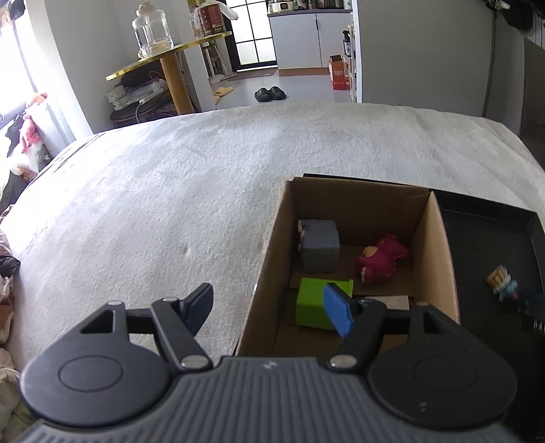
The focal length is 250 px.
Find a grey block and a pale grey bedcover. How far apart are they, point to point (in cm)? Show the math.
Grey block: pixel (320, 248), depth ≈ 25.1 cm
Pale grey bedcover: pixel (153, 211), depth ≈ 43.1 cm
Gap across the image ≈ 26.8 cm
Depth gap = 43.1 − 25.1 = 18.0 cm
Distance = √(gap across the image² + depth gap²) = √(26.8² + 18.0²) = 32.3 cm
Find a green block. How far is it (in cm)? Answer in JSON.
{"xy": [313, 301], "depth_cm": 21.2}
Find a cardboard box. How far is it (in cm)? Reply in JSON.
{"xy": [269, 259], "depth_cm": 20.0}
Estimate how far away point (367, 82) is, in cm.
132.9
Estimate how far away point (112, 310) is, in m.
0.081
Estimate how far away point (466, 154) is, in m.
0.410
